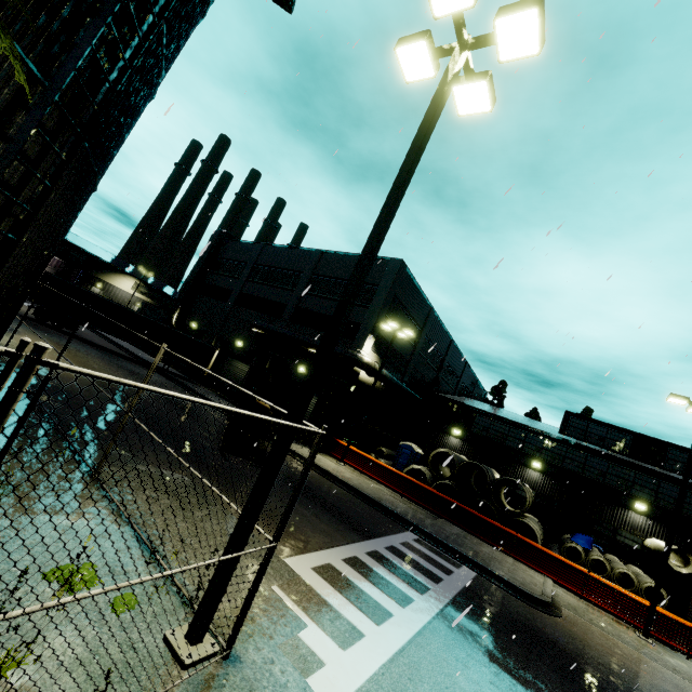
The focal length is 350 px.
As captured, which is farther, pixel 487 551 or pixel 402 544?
pixel 487 551

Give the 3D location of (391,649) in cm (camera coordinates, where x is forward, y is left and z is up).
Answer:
(632, -84, -554)

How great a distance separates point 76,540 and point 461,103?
1020 cm

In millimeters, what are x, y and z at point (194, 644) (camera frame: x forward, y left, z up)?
(4297, 1887, -3713)

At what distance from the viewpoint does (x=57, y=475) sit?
271 inches

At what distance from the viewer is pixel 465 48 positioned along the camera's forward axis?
5820mm

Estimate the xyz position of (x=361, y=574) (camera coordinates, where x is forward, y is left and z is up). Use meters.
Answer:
(8.71, -0.39, -5.76)

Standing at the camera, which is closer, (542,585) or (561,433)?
(542,585)

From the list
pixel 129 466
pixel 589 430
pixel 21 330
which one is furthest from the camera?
pixel 589 430

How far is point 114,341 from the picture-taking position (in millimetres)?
34031

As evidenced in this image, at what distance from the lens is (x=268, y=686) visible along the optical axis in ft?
14.2

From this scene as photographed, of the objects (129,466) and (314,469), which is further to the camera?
(314,469)

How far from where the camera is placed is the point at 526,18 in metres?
5.16

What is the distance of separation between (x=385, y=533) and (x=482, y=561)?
4.46 meters

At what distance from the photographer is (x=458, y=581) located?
1131cm

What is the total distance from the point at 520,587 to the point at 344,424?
48.5 feet

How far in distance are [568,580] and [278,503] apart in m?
14.2

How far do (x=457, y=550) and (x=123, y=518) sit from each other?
12.4 meters

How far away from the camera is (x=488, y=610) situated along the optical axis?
10.0 meters

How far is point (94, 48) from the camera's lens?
5.21m

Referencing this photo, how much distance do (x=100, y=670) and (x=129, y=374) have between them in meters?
21.1

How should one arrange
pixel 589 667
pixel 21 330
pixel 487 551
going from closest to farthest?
pixel 589 667 → pixel 487 551 → pixel 21 330

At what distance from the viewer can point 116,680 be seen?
360cm
